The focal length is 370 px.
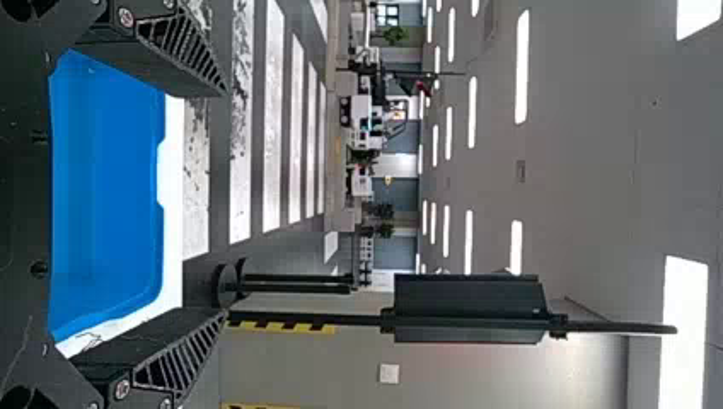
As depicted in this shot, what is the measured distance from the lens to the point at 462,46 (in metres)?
7.558

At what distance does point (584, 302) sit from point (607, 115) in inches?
57.08

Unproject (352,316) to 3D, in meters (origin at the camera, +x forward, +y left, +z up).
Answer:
(1.718, 0.046, -0.527)

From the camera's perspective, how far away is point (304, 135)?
4917 millimetres

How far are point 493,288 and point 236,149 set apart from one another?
2004 mm

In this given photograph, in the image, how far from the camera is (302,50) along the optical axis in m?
4.691

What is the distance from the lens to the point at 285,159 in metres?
4.068

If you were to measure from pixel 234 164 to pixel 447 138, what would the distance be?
692.2cm

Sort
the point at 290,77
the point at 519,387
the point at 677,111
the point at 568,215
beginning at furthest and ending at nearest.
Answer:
the point at 290,77 → the point at 568,215 → the point at 519,387 → the point at 677,111

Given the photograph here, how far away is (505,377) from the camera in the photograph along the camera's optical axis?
95.11 inches

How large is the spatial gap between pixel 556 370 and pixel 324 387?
60.31 inches

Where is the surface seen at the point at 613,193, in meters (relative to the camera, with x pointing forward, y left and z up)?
(2.586, -1.773, 0.069)

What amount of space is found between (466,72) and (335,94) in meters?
2.578

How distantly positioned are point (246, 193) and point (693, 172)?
284.9 cm

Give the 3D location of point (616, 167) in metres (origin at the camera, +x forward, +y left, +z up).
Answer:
(2.552, -1.774, 0.247)

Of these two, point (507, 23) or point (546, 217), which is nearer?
point (546, 217)

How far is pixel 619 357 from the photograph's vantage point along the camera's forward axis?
2.359 m

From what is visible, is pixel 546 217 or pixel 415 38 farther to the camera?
pixel 415 38

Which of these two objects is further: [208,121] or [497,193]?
[497,193]

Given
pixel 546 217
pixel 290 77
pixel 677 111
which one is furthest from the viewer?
pixel 290 77

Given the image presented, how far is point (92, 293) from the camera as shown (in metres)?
0.408

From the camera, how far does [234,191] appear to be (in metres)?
2.706

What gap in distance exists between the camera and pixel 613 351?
236.1cm
